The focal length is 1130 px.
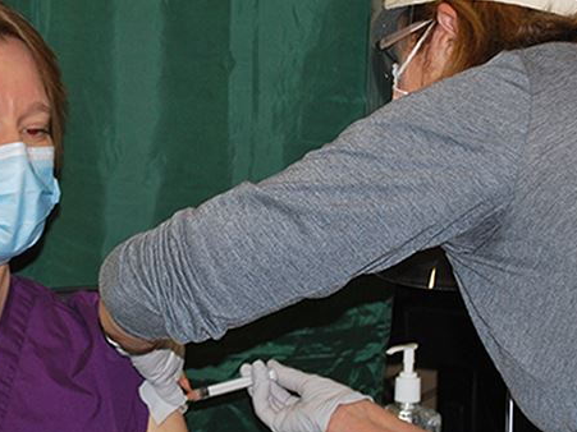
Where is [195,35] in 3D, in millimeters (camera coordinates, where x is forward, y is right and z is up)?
(1795, -149, 290)

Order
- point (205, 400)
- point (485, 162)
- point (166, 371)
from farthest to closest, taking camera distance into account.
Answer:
point (205, 400)
point (166, 371)
point (485, 162)

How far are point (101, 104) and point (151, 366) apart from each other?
45 cm

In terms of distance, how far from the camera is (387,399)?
253cm

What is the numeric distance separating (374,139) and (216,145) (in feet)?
2.54

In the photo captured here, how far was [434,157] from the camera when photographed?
1.08 metres

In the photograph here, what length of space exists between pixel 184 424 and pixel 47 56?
0.57 meters

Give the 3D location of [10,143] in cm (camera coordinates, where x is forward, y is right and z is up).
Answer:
(145, -36, 9)

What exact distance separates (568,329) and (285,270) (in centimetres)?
27

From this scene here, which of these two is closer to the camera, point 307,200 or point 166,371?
point 307,200

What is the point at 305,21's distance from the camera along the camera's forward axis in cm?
189

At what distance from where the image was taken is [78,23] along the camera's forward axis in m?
1.70

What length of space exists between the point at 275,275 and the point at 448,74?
1.21ft

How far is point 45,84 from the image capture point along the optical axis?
1543mm

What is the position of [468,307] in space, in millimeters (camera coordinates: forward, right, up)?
(1239, 195, -99)

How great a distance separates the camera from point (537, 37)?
1.26 metres

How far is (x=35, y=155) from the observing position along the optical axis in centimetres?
148

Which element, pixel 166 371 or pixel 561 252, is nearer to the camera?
pixel 561 252

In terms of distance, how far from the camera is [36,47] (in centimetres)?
154

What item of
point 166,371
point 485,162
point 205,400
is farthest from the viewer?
point 205,400

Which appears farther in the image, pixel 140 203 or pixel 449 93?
pixel 140 203

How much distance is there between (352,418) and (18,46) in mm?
703

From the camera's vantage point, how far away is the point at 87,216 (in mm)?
1756
